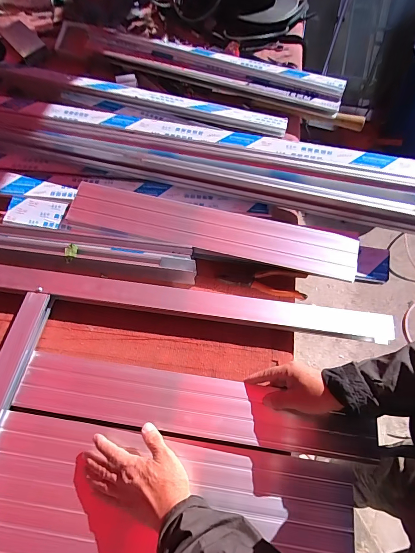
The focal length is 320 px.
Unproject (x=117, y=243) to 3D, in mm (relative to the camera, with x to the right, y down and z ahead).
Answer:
(-171, -61, 628)

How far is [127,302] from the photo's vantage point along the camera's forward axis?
57.5cm

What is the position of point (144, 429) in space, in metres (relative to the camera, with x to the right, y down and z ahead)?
(-0.091, 0.222, 0.446)

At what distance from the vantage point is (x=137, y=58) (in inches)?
37.43

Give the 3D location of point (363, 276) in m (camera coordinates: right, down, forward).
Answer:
(0.297, 0.002, 0.596)

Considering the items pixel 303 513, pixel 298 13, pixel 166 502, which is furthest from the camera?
pixel 298 13

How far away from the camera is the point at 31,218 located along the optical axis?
689 millimetres

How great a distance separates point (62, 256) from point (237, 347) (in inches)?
14.43

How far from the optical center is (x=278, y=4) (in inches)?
40.71

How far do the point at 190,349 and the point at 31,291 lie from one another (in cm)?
30.9

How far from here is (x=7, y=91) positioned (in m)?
0.959

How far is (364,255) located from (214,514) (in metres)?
0.505

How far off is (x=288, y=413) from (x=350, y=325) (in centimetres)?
18.7

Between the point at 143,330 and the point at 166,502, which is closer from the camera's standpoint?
the point at 166,502

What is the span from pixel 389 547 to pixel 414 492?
0.643 meters

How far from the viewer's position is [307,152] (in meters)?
0.651

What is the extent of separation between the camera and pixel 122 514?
1.387ft

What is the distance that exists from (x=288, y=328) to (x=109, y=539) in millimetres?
408

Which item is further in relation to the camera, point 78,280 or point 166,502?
point 78,280

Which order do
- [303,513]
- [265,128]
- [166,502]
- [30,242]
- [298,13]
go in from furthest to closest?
[298,13]
[265,128]
[30,242]
[303,513]
[166,502]

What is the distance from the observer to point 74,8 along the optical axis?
43.86 inches

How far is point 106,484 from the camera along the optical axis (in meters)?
0.418

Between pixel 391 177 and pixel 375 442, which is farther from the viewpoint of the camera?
pixel 391 177
